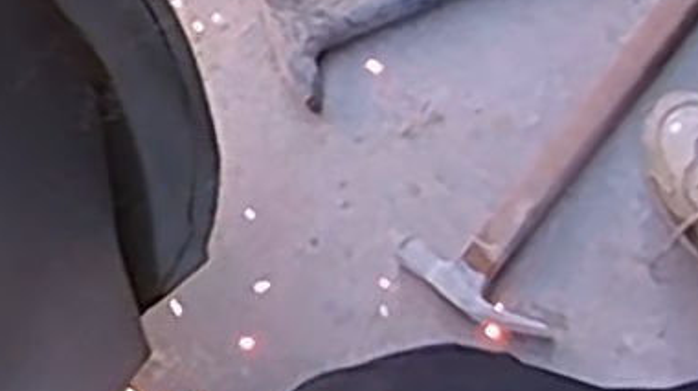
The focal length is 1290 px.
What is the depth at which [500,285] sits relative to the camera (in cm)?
99.9

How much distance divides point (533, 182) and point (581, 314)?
10.8 cm

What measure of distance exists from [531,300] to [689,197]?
0.15 m

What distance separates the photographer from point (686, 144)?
3.071ft

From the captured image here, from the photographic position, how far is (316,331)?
3.331 feet

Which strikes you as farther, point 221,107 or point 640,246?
point 221,107

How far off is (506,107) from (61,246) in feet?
1.37

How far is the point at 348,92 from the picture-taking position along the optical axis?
1.07 m

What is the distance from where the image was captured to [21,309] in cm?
73.8

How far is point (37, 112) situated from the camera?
2.383 ft

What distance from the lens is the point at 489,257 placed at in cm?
98.5

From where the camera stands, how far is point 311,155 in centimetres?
106.3

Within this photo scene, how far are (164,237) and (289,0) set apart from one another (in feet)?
1.07

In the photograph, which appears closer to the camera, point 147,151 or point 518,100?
point 147,151

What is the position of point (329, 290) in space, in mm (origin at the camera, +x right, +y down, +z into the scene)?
(-15, 75, 1026)

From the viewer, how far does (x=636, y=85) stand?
1.00m

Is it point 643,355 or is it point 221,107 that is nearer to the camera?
point 643,355

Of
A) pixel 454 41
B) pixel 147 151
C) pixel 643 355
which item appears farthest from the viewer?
pixel 454 41

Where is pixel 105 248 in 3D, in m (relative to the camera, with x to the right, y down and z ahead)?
(-0.149, 0.032, 0.797)

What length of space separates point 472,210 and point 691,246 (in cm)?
17.1

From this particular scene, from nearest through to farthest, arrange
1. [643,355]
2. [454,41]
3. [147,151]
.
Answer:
[147,151]
[643,355]
[454,41]

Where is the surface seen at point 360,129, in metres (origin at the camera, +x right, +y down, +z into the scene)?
(0.010, -0.055, 1.063)

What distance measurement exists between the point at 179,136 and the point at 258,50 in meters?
0.30
